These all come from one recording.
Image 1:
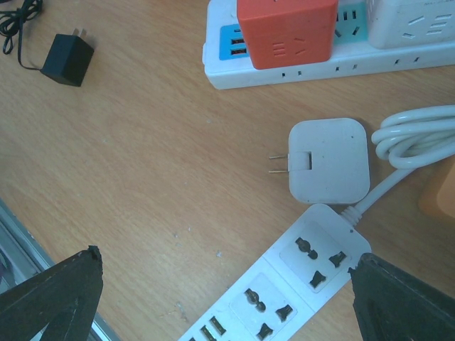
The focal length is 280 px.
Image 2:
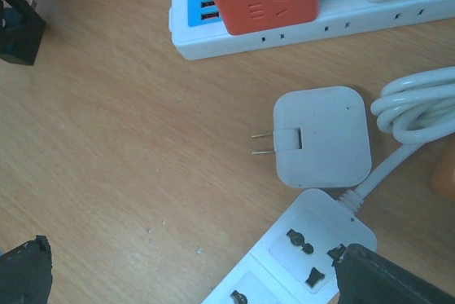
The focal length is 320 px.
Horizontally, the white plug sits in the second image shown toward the right.
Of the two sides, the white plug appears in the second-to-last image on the right.
